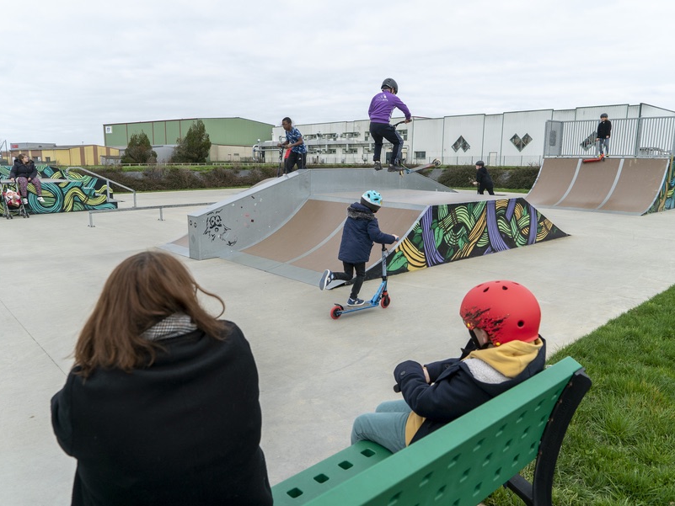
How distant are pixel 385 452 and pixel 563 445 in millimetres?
1359

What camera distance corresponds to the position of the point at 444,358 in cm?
445

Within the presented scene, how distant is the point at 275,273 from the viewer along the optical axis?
7.72 m

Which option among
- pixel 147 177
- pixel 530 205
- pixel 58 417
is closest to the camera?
pixel 58 417

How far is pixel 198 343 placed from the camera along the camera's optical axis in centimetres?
146

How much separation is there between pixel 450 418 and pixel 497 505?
968 millimetres

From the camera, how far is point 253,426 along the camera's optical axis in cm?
158

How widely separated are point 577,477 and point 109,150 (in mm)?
86221

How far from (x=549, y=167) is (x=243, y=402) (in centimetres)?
2036

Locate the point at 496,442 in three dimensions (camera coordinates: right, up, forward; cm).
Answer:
(58, -69, 182)

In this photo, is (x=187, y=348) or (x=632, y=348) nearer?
(x=187, y=348)

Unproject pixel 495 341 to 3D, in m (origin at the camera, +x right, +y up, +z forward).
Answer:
(0.62, -0.34, 1.93)

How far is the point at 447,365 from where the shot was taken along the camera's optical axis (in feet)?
7.56

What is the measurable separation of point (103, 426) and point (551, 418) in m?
1.76

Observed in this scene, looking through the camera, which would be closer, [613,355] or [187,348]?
[187,348]

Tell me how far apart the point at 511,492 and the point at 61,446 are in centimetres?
225

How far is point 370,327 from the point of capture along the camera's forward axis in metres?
5.28

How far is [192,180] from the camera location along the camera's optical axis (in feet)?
99.9

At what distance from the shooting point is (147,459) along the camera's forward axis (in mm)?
1370

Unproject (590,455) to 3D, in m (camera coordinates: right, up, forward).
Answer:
(1.47, -1.18, 2.90)

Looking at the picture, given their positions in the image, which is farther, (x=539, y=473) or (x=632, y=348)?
(x=632, y=348)

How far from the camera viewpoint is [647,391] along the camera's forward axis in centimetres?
359

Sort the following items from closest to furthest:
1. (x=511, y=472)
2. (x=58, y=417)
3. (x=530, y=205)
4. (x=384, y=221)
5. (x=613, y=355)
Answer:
(x=58, y=417) → (x=511, y=472) → (x=613, y=355) → (x=384, y=221) → (x=530, y=205)
